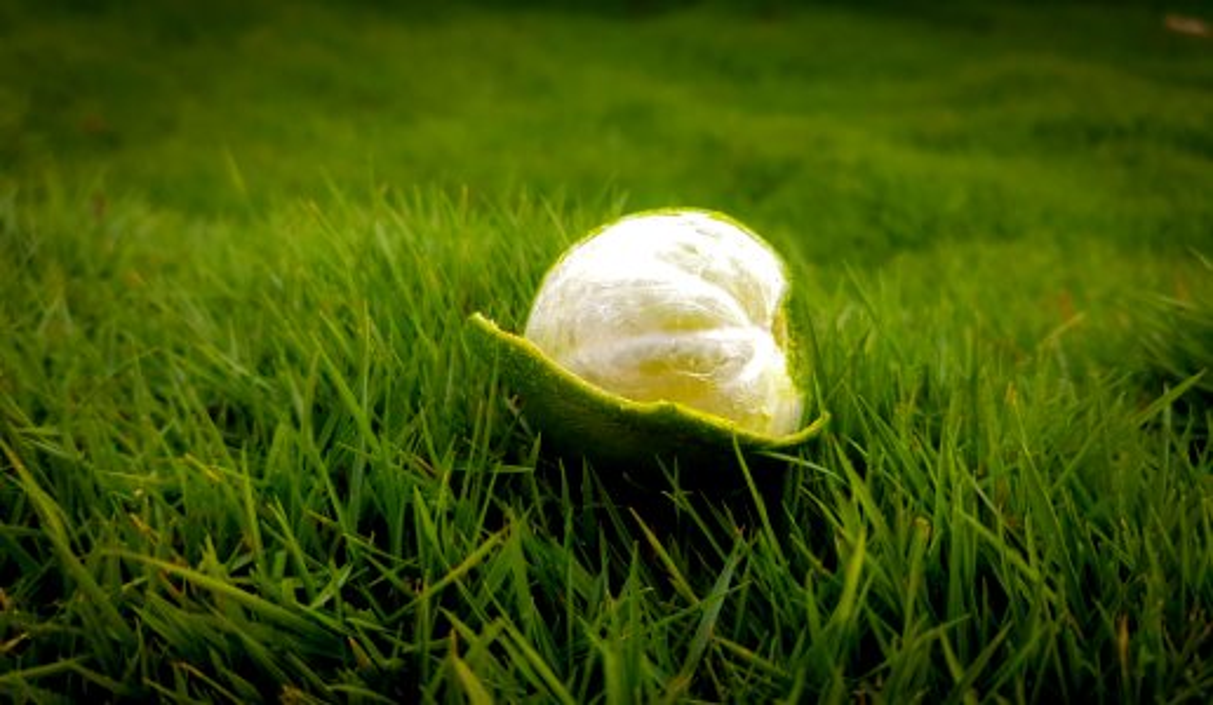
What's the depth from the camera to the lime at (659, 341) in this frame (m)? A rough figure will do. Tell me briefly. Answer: It's roughly 0.23 m from the lens.
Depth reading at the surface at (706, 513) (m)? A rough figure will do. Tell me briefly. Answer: About 0.24 m.
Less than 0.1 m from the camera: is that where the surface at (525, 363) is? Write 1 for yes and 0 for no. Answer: 0
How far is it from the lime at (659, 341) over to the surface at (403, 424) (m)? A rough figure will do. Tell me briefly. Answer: Around 0.06 m, point to point.
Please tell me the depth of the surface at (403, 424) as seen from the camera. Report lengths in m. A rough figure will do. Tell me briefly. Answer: About 0.26 m from the camera.
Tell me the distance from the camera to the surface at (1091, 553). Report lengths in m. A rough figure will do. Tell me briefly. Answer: Somewhere near 0.22 m.
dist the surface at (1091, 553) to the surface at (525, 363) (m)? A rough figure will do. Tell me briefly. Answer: Looks like 0.11 m.
